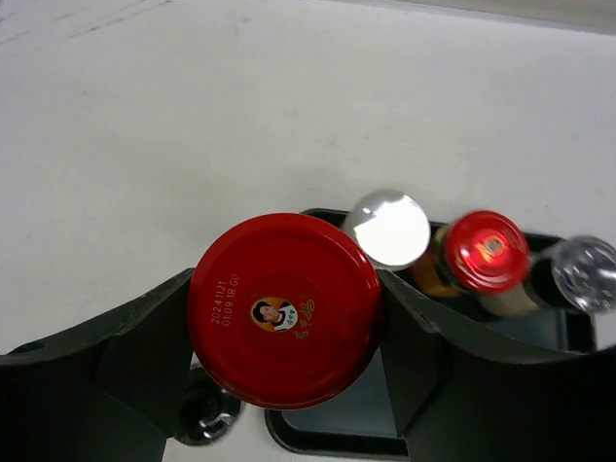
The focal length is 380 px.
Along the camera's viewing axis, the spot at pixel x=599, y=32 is 54.5 centimetres out.
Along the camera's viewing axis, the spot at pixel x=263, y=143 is 44.7 centimetres out.
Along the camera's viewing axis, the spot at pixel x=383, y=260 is 27.1 centimetres out.
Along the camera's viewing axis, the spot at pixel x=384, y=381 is 39.2 centimetres out.
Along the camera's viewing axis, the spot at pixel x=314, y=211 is 40.6 centimetres out.
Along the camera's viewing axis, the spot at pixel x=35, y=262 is 38.6 centimetres out.
